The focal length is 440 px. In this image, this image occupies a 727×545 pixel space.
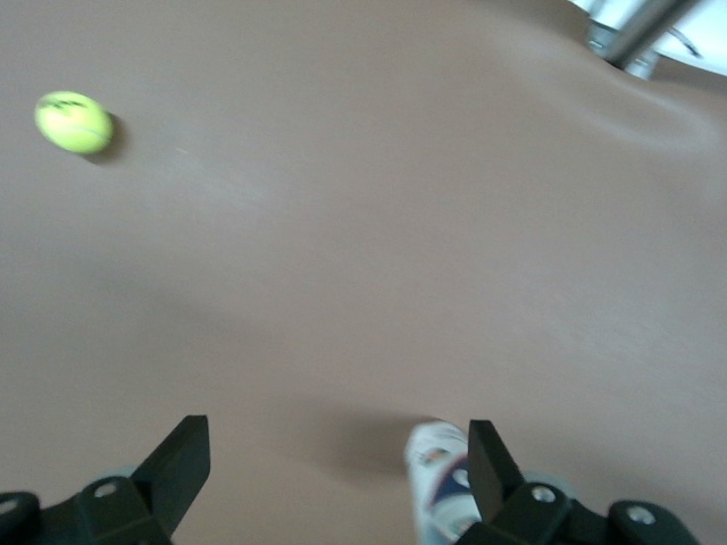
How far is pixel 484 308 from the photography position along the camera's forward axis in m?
0.53

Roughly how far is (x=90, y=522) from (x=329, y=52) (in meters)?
0.57

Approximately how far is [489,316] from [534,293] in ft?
0.20

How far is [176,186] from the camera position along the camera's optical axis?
0.56 m

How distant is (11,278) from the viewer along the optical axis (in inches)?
22.12

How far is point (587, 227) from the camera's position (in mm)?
530

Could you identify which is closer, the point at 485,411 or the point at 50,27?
the point at 485,411

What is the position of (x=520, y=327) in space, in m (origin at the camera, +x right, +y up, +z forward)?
(0.185, -0.061, 0.530)

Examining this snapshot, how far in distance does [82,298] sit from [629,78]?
0.73 meters

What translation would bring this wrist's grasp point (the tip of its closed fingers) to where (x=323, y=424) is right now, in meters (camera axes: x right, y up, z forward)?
(-0.043, -0.117, 0.373)

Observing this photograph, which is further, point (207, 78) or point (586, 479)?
point (207, 78)

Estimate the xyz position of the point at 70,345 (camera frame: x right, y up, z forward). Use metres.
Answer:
(-0.377, -0.087, 0.555)

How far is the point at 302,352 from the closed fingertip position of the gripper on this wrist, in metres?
0.39

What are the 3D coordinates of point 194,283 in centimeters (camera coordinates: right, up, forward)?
(-21.6, -0.7, 55.1)

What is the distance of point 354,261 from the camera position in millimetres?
542

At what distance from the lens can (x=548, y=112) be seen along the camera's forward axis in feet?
1.76

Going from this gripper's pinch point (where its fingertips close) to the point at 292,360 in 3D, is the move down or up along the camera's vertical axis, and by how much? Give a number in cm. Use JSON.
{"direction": "down", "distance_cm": 4.0}

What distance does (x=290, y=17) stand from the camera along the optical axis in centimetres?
55.5

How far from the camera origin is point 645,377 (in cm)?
52.1

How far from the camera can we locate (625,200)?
0.53 metres

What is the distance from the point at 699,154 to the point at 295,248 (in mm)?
502

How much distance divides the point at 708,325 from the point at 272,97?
60.0 cm

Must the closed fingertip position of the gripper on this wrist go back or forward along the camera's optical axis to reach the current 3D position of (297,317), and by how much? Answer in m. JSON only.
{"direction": "forward", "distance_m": 0.379}

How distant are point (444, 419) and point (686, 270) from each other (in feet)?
1.12
